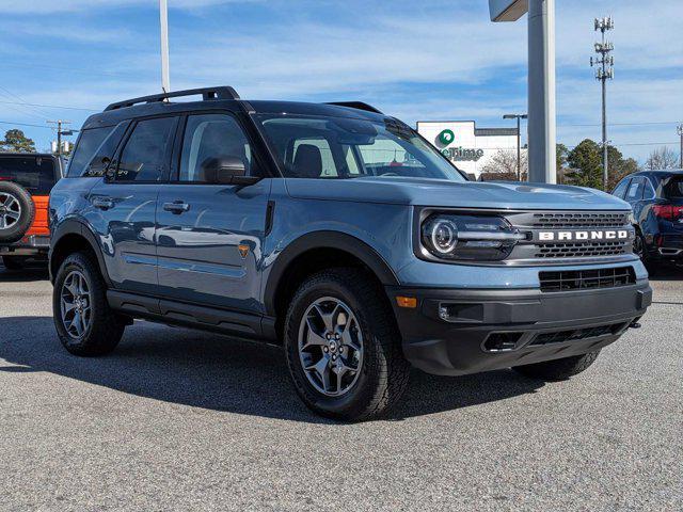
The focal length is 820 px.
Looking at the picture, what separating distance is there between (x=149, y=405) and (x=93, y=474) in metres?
1.22

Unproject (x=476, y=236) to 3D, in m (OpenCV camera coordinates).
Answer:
(0.66, -0.10, 3.97)

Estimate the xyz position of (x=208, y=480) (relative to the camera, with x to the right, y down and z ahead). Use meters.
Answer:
(-0.57, 0.96, 3.48)

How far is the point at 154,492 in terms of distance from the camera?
335 cm

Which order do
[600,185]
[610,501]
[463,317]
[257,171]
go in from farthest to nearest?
[600,185], [257,171], [463,317], [610,501]

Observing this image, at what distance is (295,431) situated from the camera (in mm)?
4219

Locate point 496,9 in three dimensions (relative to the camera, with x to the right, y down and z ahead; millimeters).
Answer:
(3083, -4905, 16203)

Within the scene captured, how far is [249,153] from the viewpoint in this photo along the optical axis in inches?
199

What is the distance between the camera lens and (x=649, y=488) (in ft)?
10.9

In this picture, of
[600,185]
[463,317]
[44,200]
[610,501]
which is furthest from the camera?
[600,185]

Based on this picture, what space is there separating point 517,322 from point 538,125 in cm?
1079

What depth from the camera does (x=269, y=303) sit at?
470cm

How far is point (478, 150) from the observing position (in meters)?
78.6

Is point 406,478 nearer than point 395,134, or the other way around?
point 406,478

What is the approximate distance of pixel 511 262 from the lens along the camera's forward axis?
158 inches

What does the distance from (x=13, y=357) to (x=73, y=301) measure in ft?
2.02

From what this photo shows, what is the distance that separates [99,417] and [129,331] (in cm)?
323

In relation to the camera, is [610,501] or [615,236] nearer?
[610,501]

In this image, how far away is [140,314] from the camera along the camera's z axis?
580 centimetres

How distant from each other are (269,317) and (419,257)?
1.16 m

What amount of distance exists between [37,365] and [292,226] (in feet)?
8.74

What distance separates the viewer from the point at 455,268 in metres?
3.93

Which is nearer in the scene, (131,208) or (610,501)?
(610,501)
